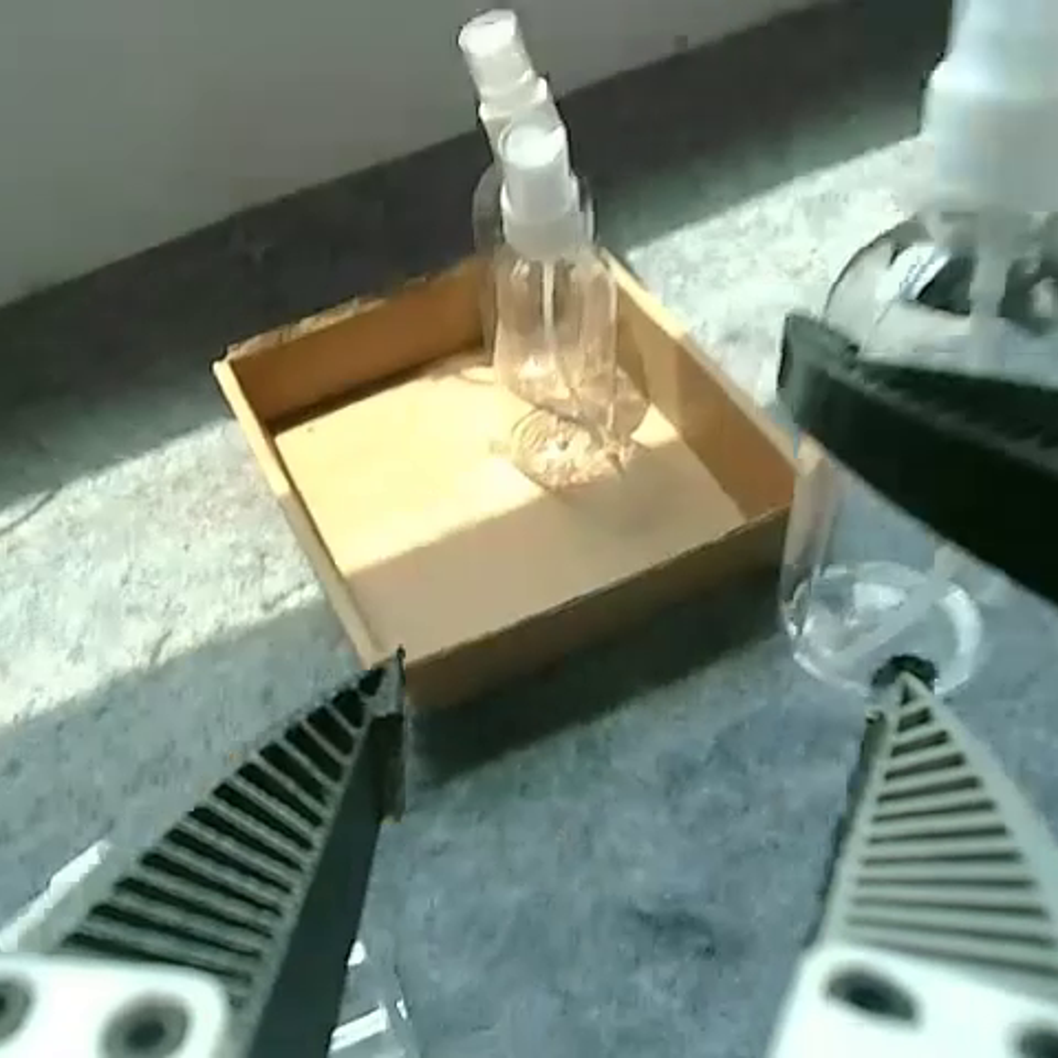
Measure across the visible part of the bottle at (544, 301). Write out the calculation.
Real size ≈ 3.8 cm
Edge pixels: (496, 315), (611, 284)
Size in pixels = √((611 − 496)² + (315 − 284)²) = 119 px
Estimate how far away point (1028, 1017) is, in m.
0.07
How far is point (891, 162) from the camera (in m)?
0.46
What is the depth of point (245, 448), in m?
0.39
